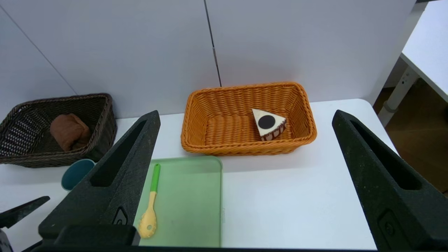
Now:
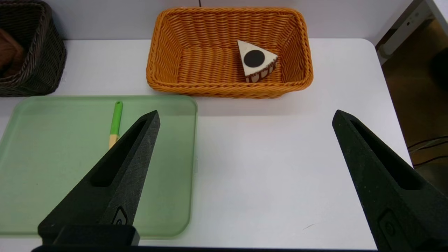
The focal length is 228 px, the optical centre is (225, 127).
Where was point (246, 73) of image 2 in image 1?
[261, 134]
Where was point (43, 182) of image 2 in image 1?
hidden
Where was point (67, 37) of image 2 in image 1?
[118, 117]
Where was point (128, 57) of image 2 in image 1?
[164, 128]
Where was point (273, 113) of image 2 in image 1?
[288, 166]
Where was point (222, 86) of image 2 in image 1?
[241, 145]
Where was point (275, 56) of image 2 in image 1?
[283, 118]
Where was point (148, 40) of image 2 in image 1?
[181, 114]
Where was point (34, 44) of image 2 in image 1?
[98, 123]
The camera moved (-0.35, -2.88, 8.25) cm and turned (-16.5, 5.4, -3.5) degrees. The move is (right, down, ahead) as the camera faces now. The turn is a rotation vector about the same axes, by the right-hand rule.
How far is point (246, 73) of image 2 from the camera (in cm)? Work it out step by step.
Same point in image 1: (261, 134)
Lens distortion: small
Without the rotation = (261, 134) rotated by (16.5, -5.4, 3.5) degrees = (241, 69)
Shift in x = 241 - 246 = -5 px, too small to triangulate
Estimated depth ≈ 43.3 cm
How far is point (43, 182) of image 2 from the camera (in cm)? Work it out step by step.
Same point in image 1: hidden, so can't triangulate
Estimated depth ≈ 41.3 cm
